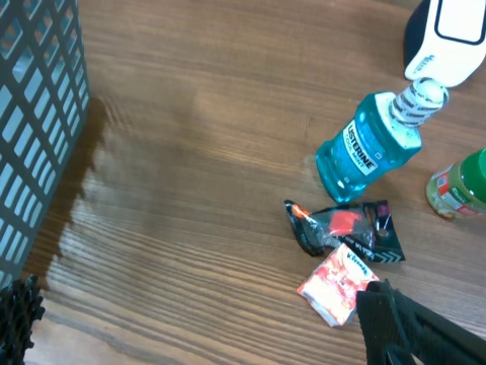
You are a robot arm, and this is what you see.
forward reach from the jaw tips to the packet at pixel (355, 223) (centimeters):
25.1
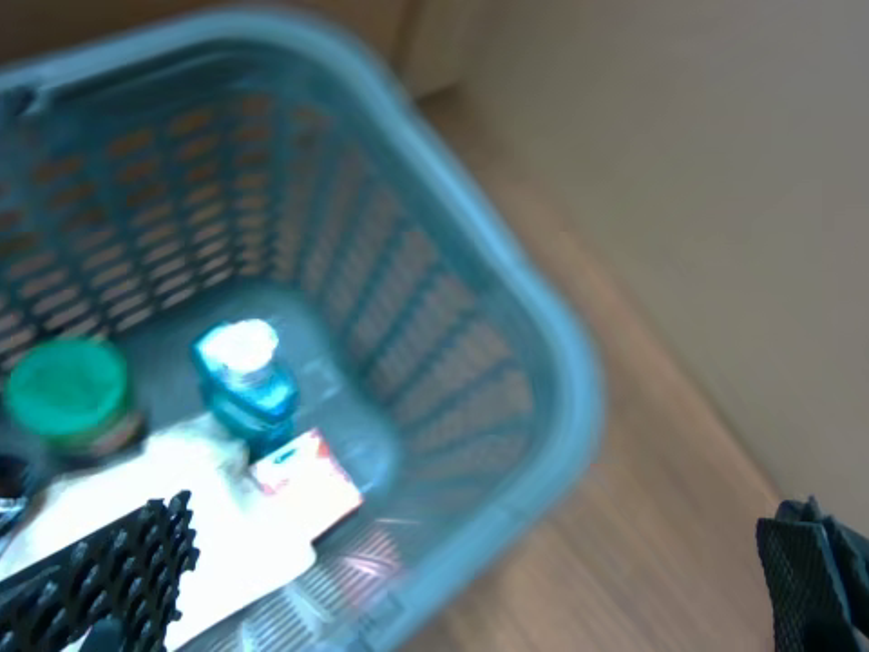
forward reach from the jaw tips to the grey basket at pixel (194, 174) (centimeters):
30.7
